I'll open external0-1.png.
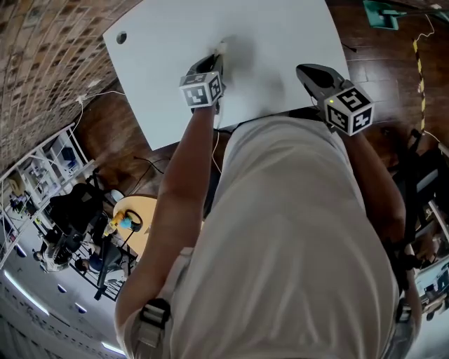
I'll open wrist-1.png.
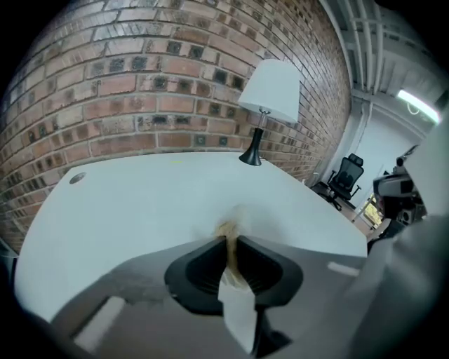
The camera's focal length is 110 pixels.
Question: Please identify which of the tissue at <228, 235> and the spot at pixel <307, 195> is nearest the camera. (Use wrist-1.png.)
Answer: The tissue at <228, 235>

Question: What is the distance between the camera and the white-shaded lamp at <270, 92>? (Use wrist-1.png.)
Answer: About 8.8 in

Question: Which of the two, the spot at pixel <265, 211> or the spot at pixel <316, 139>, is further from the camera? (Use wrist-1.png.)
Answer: The spot at pixel <316, 139>

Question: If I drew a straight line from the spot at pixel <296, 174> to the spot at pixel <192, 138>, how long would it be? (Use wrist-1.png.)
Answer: About 45.1 in

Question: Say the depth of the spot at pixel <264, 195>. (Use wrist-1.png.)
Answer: About 9.9 in

